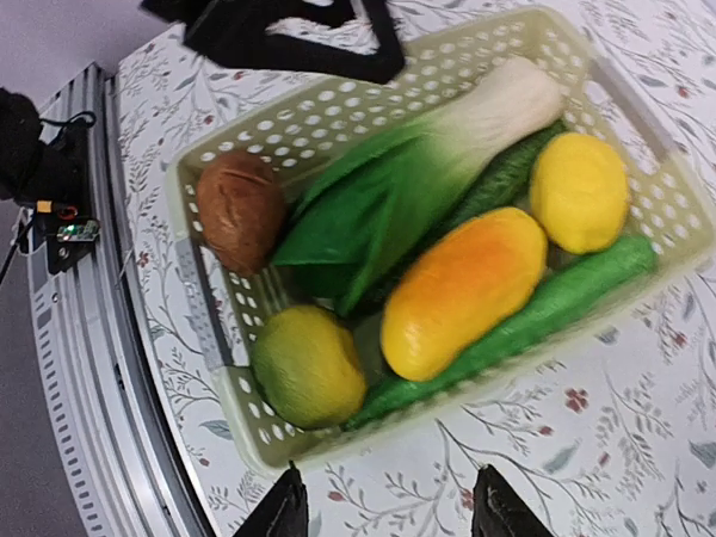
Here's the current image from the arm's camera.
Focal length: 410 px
my fingertips and the yellow-green fruit: how far apart? -> 0.116 metres
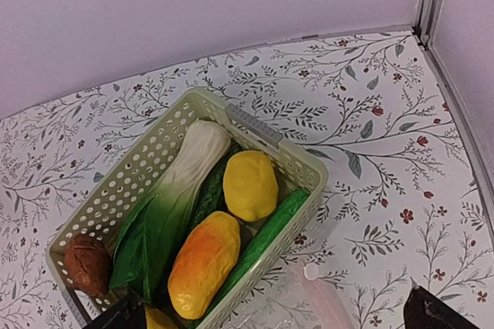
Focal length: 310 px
my fingertips and the cucumber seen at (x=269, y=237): how far apart? -> 0.204 metres
